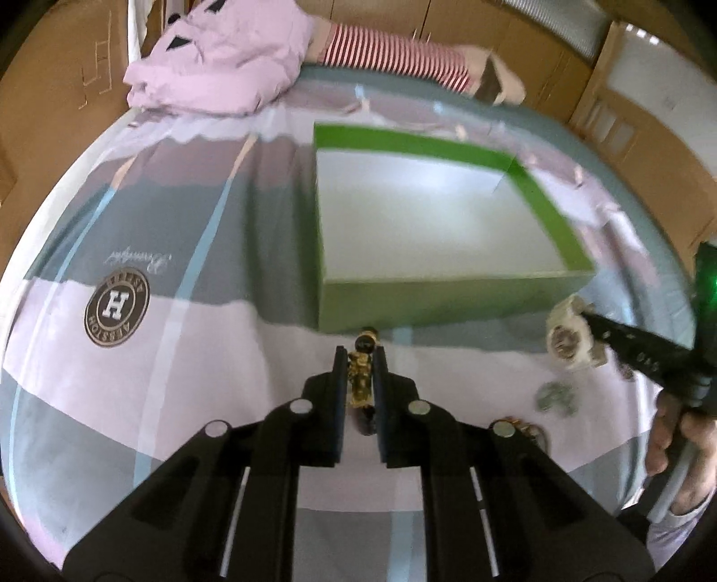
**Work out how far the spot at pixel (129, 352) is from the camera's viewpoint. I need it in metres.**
The depth is 0.163 metres.

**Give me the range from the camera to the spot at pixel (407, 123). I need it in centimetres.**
45.7 centimetres from the camera.

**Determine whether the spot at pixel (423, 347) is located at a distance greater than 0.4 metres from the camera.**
no

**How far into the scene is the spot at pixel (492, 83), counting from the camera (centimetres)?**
71.0 centimetres.

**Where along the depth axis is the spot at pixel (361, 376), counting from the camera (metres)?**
Roughly 0.118 metres from the viewpoint.

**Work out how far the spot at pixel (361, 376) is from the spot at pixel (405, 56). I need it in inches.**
Close to 40.4 inches.

